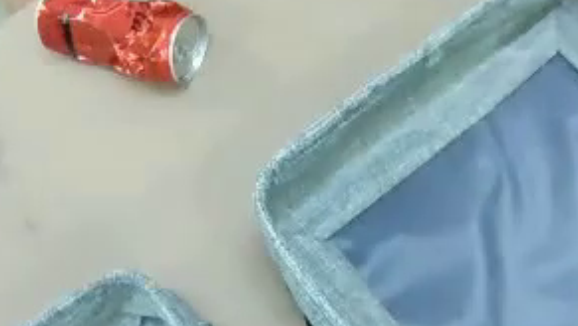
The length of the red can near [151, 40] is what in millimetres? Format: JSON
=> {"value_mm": 129}
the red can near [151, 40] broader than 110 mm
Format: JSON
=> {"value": false}
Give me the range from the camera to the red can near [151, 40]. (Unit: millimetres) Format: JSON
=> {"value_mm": 488}
